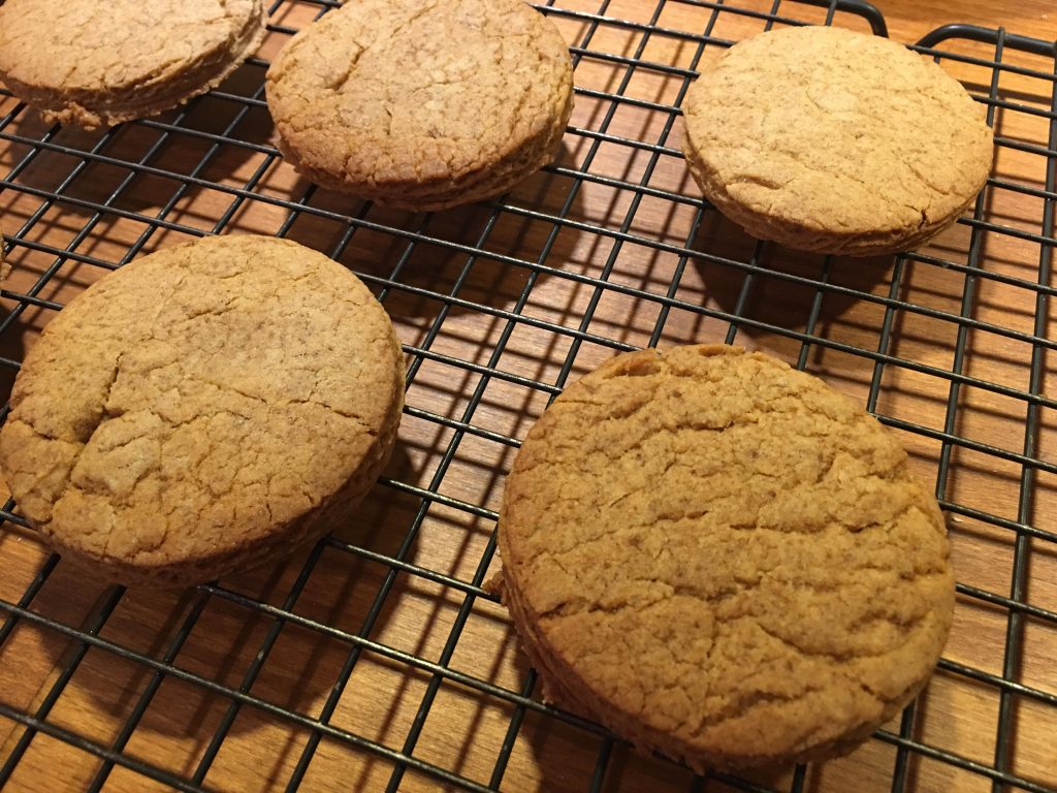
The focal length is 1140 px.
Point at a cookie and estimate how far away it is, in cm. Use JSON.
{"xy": [721, 559], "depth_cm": 17.6}
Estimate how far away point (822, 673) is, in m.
0.167
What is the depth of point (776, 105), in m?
0.230
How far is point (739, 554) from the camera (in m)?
0.177
